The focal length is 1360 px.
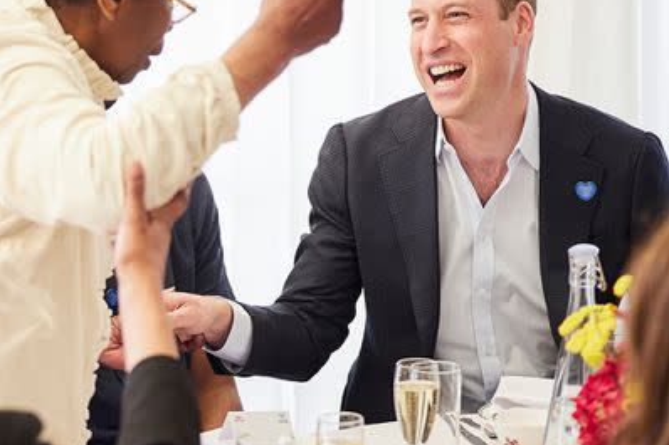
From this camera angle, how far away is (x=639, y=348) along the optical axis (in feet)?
3.62

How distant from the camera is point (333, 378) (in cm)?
389

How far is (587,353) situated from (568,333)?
13 cm

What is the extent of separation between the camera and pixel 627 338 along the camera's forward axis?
1151 millimetres

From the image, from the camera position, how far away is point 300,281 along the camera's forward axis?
2636 mm

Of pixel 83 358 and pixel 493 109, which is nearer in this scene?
pixel 83 358

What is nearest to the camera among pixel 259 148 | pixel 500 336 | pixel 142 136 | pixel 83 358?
pixel 142 136

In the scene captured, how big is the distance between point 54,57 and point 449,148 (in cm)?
140

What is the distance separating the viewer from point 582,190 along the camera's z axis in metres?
2.57

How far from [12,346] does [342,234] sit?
4.22 feet

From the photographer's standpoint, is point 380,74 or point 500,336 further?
point 380,74

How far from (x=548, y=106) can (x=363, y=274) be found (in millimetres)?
489

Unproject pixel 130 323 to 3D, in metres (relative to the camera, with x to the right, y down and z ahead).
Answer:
(-0.19, 0.09, 1.25)

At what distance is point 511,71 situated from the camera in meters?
2.65

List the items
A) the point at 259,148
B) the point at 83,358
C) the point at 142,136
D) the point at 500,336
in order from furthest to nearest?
the point at 259,148 > the point at 500,336 > the point at 83,358 > the point at 142,136

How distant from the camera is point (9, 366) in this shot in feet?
4.74

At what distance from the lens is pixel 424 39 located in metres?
2.63

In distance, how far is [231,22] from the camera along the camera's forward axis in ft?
12.0

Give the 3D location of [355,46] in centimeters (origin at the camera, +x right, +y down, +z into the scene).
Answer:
(6, -50, 382)

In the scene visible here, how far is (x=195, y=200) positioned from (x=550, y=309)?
2.33 feet

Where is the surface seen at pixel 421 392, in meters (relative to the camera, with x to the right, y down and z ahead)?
(0.11, 0.22, 1.76)

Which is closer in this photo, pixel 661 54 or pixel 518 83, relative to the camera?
pixel 518 83

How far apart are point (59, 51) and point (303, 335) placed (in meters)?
1.22
